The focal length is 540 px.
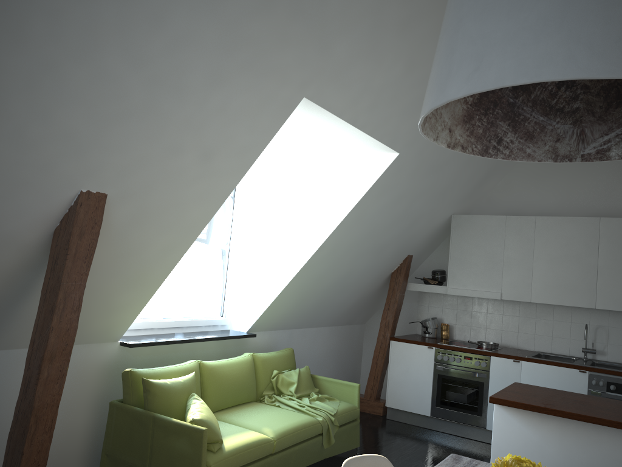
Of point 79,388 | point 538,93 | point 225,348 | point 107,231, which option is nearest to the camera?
point 538,93

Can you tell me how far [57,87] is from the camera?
7.26ft

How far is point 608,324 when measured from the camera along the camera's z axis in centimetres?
561

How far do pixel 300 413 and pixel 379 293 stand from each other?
2.56m

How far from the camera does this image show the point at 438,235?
6390 millimetres

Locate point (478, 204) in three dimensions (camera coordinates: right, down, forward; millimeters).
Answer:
(2018, -347, 6473)

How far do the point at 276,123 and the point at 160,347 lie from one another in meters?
2.04

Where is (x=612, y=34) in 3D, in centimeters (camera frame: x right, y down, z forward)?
(55, -36, 98)

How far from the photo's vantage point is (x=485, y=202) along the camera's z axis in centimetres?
643

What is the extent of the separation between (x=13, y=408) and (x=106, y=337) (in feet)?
2.28

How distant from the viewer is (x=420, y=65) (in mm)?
3690

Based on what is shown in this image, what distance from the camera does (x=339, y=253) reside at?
505cm

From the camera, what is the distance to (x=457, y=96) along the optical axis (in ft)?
3.73

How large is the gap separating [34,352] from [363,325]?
192 inches

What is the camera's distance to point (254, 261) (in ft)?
16.6

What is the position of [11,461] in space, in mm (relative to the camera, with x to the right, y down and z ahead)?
(-1512, 1151, 2718)

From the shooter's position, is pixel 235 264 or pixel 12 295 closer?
pixel 12 295

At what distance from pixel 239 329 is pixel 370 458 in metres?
2.91

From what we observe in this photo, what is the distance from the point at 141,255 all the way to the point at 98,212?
60 centimetres

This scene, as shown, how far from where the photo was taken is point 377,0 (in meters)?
2.99

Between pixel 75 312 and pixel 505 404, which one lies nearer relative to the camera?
pixel 75 312

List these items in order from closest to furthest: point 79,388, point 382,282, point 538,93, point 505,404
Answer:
point 538,93, point 505,404, point 79,388, point 382,282

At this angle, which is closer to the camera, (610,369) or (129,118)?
(129,118)
